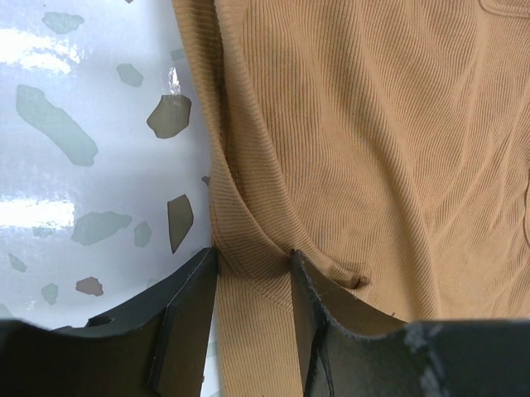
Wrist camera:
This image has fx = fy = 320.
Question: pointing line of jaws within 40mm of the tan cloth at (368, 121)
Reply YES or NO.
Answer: NO

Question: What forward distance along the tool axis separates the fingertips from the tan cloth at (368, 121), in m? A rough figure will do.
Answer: Along where the gripper points, the separation between its tips and the tan cloth at (368, 121) is 0.05m.

